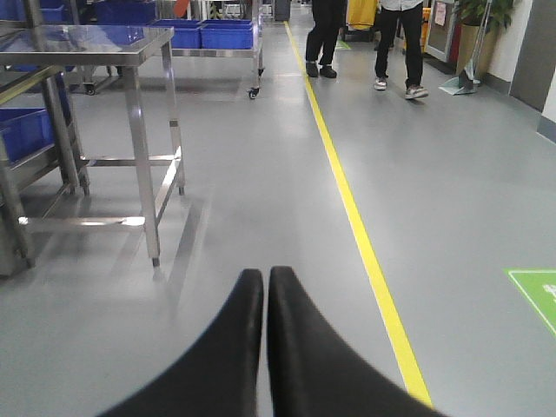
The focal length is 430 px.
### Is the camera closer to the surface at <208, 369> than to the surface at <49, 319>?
Yes

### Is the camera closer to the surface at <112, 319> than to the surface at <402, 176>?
Yes

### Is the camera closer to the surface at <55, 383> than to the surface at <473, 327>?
Yes

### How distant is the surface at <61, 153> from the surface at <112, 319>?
0.93 meters

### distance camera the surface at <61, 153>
1.95 meters

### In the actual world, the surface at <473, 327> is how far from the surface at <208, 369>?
1.50 meters

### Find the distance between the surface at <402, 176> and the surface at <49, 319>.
1.76 meters

